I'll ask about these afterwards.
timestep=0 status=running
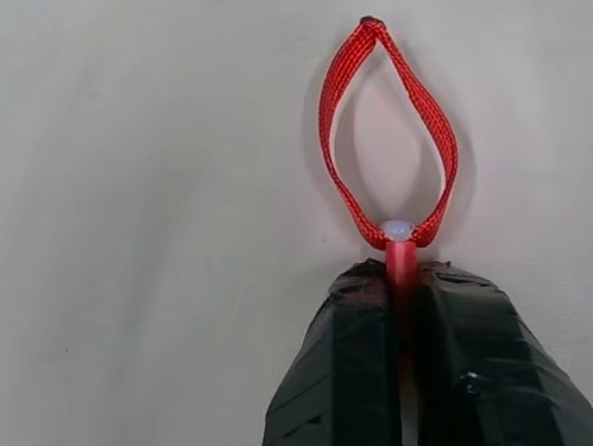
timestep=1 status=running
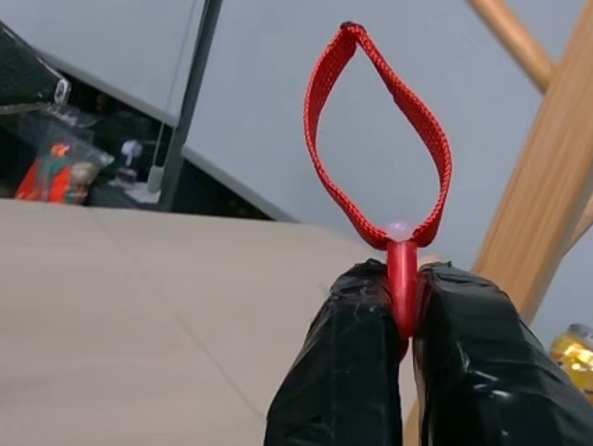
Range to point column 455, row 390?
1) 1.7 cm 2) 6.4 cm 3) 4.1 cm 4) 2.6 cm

2

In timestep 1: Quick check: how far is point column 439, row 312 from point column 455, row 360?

1.0 cm

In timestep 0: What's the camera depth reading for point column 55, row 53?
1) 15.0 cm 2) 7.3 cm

1

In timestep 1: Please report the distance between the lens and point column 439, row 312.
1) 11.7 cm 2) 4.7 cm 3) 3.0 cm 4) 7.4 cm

4

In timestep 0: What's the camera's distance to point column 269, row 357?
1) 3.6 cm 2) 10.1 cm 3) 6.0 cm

2

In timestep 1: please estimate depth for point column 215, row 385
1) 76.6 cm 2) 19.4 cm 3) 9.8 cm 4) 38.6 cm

4

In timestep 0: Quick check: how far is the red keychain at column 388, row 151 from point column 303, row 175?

1.9 cm

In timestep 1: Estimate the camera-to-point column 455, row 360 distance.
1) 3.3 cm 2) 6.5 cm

2

